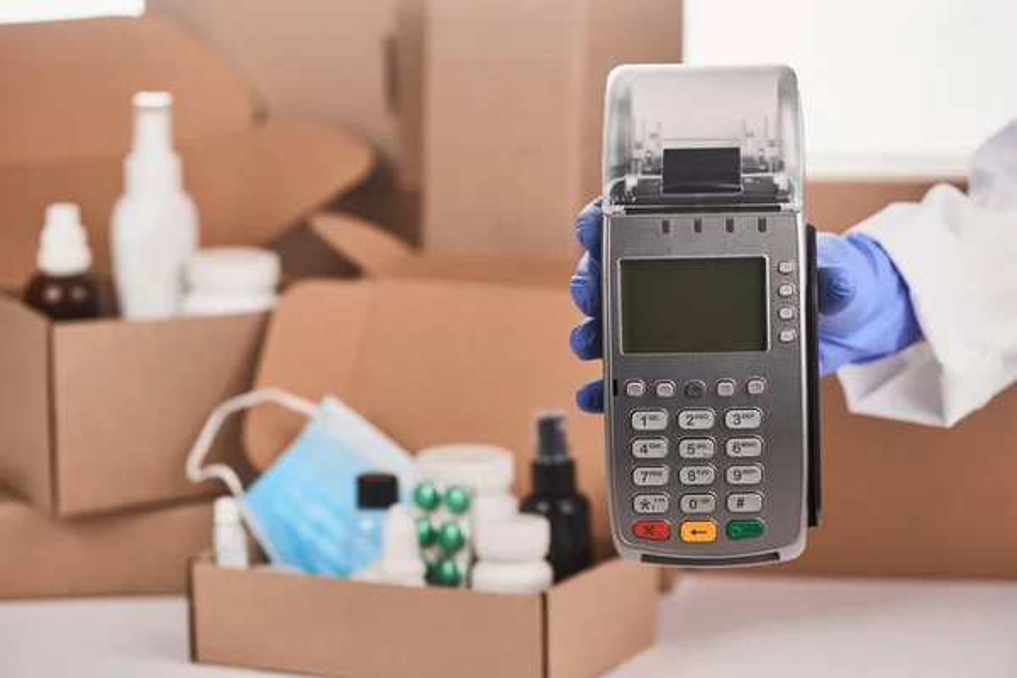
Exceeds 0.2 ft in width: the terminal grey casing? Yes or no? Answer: Yes.
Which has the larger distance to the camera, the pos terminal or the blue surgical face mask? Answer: blue surgical face mask
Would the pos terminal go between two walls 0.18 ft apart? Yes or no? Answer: No.
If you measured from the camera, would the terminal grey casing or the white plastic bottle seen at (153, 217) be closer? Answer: terminal grey casing
